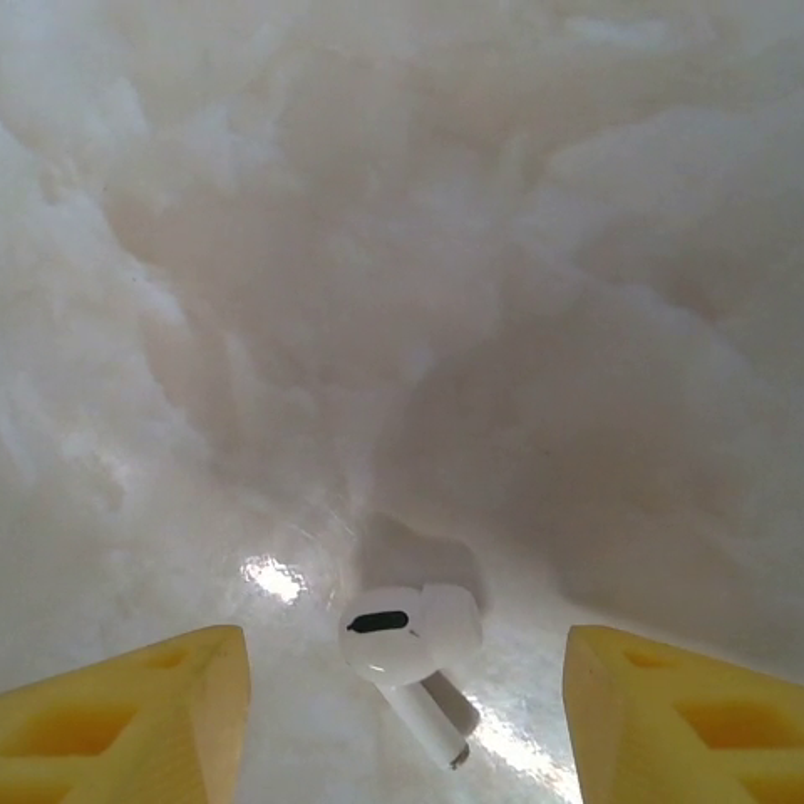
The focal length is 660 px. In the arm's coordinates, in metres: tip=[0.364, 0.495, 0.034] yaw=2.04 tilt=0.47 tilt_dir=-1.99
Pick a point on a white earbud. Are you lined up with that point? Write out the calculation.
White earbud: pixel (399, 632)
Going straight down, the gripper lands at: (424, 632)
Gap right in the image ≈ -0.003 m
Gap up in the image ≈ 0.000 m
Image right, in the arm's axes = (cos(yaw), sin(yaw)) = (cos(2.04), sin(2.04)) = (-0.452, 0.892)
Image up, in the arm's axes = (-sin(yaw), cos(yaw)) = (-0.892, -0.452)
Move = gap right × image right + gap up × image up = -0.003 × (-0.452, 0.892) + 0.000 × (-0.892, -0.452) = (0.001, -0.003) m
New position = tip + move = (0.364, 0.495) + (0.001, -0.003) = (0.365, 0.492) m
Distance to move = √(0.001² + (-0.003)²) = 0.003 m
Lined up (within 0.02 m)? 0.003 < 0.02, so yes
